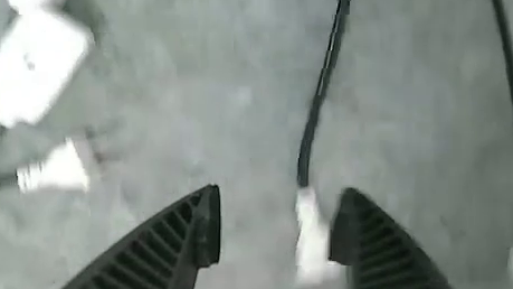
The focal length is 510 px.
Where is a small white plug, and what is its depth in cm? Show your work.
Position in the image: (64, 169)
Edge pixels: (26, 166), (90, 164)
Apparent size = sqrt((90 - 26)^2 + (166 - 164)^2) = 64 px
Physical size: about 3.5 cm
Distance from the camera = focal length * physical size / apparent size = 510 * 3.5 / 64 = 27.9 cm
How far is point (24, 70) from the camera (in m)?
0.243
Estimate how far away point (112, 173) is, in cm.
26.0
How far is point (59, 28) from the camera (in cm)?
23.6
